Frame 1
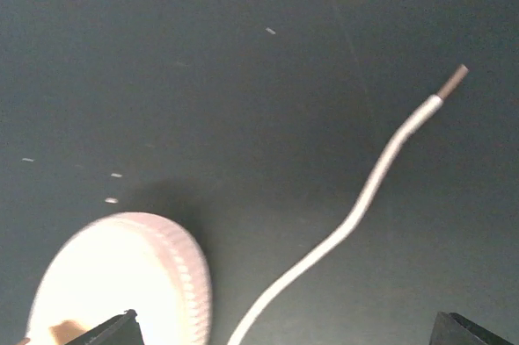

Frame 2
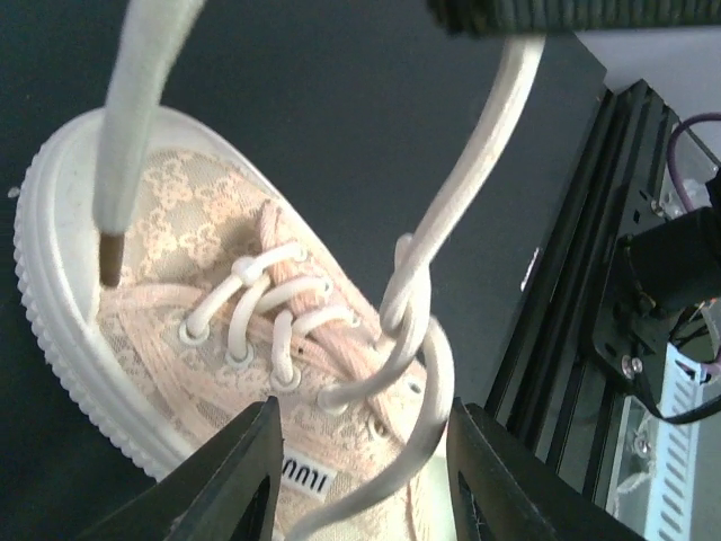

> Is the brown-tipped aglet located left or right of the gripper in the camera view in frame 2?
left
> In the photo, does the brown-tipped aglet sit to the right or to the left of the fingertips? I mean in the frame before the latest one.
right
